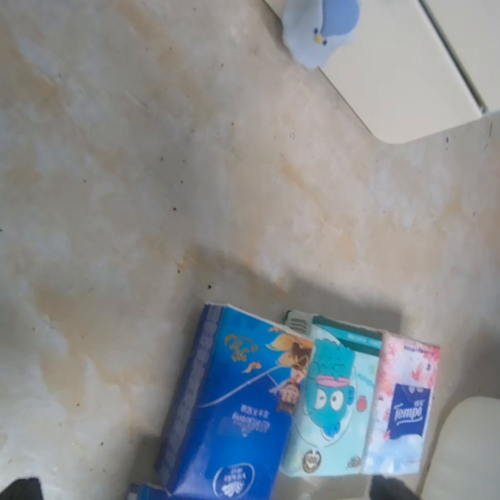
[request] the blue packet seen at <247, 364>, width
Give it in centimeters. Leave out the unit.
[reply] 5
